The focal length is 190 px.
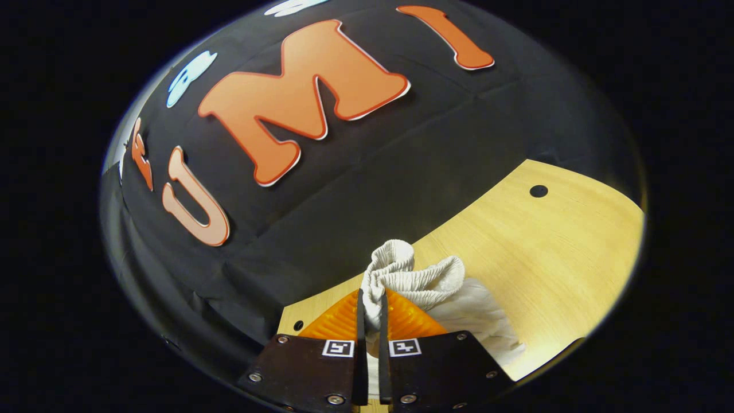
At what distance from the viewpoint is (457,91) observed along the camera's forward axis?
0.299m

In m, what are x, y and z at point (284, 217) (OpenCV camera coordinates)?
(-0.217, 0.018, 0.442)

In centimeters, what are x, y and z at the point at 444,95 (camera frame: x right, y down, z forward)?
(17.0, -29.1, 30.6)

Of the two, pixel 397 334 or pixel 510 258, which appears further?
pixel 510 258

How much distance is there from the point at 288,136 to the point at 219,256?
0.561 metres

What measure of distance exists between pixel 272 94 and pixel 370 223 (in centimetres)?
42.9

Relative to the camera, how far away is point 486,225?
13.43 inches

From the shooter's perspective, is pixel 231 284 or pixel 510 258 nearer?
pixel 510 258

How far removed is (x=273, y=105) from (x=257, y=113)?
4.1 centimetres

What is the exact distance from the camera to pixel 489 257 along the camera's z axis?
0.271m

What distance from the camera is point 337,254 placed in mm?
531

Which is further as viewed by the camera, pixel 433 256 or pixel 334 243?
pixel 334 243

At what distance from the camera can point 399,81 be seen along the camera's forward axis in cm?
28.4

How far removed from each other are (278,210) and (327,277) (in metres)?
0.314

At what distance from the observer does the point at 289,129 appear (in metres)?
0.322

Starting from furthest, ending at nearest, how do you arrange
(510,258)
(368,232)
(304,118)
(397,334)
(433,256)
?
(368,232), (433,256), (304,118), (510,258), (397,334)

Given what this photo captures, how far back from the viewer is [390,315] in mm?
89

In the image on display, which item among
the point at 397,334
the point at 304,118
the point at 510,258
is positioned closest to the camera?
the point at 397,334

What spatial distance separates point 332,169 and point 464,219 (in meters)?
0.345

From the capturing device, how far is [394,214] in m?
0.472

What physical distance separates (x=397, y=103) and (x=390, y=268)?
0.351 m

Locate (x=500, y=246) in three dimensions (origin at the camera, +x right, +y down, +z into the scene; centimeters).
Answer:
(24.4, 7.5, 27.0)

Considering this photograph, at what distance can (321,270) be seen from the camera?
565 millimetres
